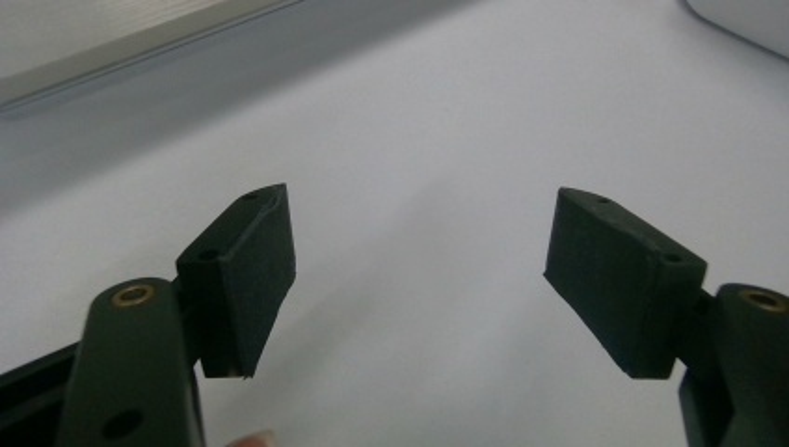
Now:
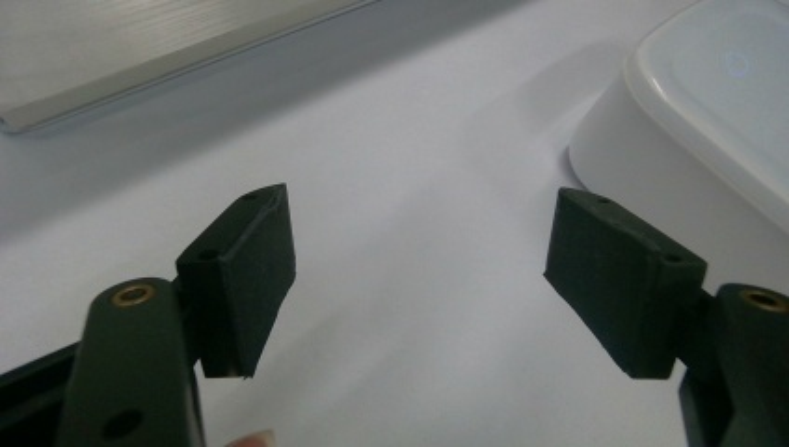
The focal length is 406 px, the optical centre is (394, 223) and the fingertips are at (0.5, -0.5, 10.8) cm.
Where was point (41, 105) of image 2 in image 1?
[11, 83]
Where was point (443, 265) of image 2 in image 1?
[448, 260]
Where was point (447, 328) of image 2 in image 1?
[450, 325]
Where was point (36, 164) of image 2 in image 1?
[9, 146]
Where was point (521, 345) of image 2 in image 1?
[526, 341]
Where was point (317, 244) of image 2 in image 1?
[317, 241]
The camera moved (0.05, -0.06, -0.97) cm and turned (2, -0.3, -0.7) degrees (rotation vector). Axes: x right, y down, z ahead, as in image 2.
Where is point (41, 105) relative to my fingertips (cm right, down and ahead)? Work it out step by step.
In image 1: (11, 83)
Lens distortion: small
Without the rotation = (11, 83) rotated by (-2, 0.3, 0.7) degrees = (21, 95)
Disparity in x = 21 - 41 = -20 px
Pixels from centre = 21 - 394 = -373 px
Depth = (focal length * move right - pixels from centre * move ahead) / disparity = (406 * 0.05 - (-373) * (-0.97)) / (-20) = (20.3 - 361.81) / (-20) = -341.51 / (-20) = 17.1 cm
Right of the camera ≈ -15.1 cm
Down from the camera ≈ -5.1 cm
Offset = (right, down, depth) - fingertips = (-15.1, -5.1, 17.1) - (0.5, -0.5, 10.8) = (-15.6, -4.6, 6.3) cm
Between the fingers? no
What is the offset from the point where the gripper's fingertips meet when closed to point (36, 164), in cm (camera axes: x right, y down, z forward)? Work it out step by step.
In image 1: (9, 146)
Lens distortion: small, but the shift is too small to rely on once the turn is undone
Depth by eye ≈ 15.9 cm
Right of the camera ≈ -14.2 cm
Down from the camera ≈ -2.3 cm
Offset = (right, down, depth) - fingertips = (-14.2, -2.3, 15.9) - (0.5, -0.5, 10.8) = (-14.7, -1.8, 5.1) cm
Between the fingers? no
